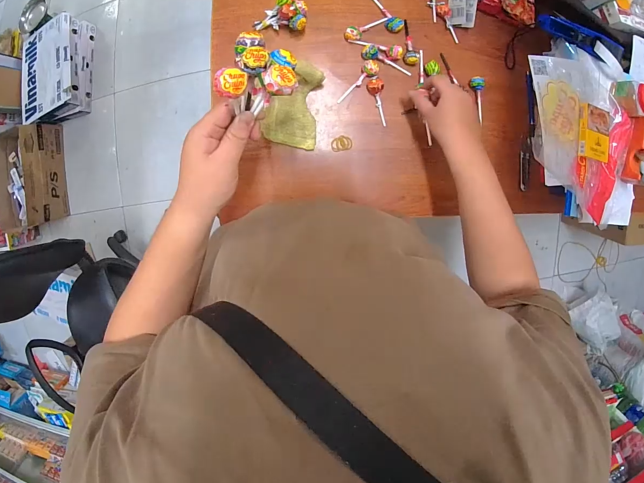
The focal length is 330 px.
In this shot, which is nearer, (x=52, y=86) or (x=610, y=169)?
(x=610, y=169)

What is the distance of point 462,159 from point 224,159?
0.284m

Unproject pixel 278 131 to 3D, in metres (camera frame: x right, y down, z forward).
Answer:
(-0.064, -0.161, 0.465)

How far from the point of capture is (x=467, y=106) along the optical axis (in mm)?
380

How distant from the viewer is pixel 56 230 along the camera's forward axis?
1208 mm

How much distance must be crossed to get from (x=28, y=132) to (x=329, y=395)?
5.063 feet

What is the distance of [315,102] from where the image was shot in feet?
1.562

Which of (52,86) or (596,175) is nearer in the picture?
(596,175)

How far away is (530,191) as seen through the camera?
20.24 inches

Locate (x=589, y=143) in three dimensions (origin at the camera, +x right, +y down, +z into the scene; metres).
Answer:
(0.427, -0.156, 0.382)

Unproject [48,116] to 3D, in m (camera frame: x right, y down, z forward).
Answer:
(-1.162, -0.532, 0.974)

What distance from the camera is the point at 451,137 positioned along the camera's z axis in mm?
387

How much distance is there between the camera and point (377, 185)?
0.499m

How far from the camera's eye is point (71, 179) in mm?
1252

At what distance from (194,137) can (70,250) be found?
27.23 inches

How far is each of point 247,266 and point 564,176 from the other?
47.5 cm

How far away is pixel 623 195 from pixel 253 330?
67.5 centimetres

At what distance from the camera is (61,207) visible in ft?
3.841

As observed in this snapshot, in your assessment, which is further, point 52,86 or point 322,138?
point 52,86

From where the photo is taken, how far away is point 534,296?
297mm

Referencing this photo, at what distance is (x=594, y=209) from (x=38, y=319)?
81.48 inches
